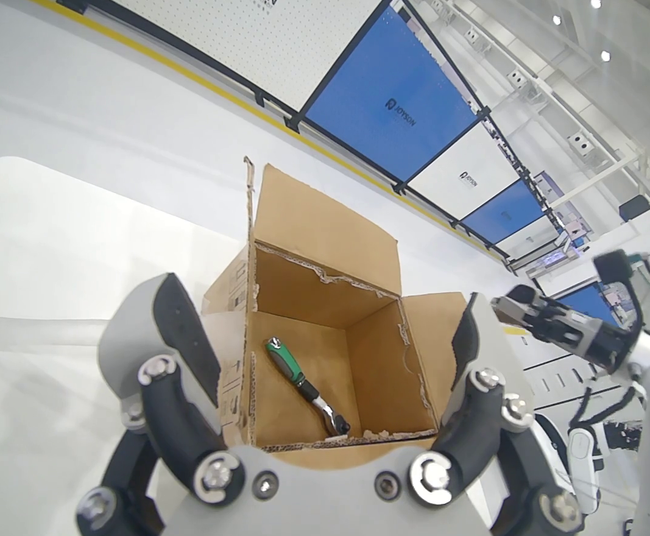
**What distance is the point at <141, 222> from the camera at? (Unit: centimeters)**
Roughly 45.2 centimeters.

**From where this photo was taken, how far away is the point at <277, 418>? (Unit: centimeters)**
Roughly 42.3 centimeters.

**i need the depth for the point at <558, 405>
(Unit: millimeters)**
Roughly 2379 millimeters.

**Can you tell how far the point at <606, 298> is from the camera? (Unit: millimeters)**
Roughly 5415 millimeters.

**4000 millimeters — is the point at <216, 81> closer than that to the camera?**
Yep.

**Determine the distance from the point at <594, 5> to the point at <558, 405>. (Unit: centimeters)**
Roughly 690.3 centimeters.

